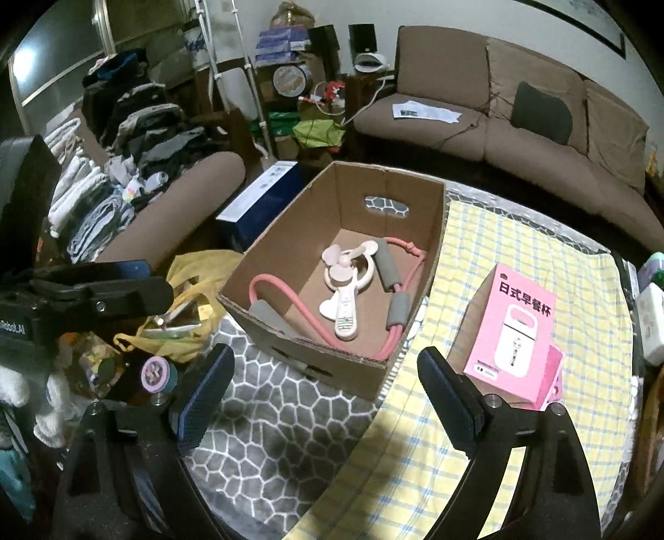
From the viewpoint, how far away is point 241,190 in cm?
91.6

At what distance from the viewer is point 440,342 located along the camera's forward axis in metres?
0.334

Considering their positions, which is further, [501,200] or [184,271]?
[184,271]

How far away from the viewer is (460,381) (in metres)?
0.081

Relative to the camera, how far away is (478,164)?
0.867 m

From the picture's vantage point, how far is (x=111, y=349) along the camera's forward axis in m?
0.616

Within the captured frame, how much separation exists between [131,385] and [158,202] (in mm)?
612

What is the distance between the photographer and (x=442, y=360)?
0.095 meters

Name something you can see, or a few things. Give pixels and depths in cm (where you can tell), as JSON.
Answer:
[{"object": "pink hand fan", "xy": [344, 286], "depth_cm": 38.9}, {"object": "pink resistance band", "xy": [398, 299]}, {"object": "yellow checked cloth", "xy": [518, 257], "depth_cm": 40.6}, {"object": "cardboard box", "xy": [309, 344], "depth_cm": 20.8}]

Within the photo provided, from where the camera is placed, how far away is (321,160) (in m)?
1.414

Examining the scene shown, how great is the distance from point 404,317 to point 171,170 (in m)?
0.869

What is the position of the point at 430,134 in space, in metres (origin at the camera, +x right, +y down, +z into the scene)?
(0.432, -0.586, 0.881)

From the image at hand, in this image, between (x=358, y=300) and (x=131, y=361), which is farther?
(x=131, y=361)

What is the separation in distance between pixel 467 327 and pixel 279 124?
163.2cm

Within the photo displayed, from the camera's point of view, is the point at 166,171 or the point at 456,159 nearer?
the point at 166,171

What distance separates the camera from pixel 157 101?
0.687 m

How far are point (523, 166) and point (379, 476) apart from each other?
1.117 m

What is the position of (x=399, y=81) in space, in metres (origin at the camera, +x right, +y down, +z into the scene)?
(0.454, -1.205, 1.205)
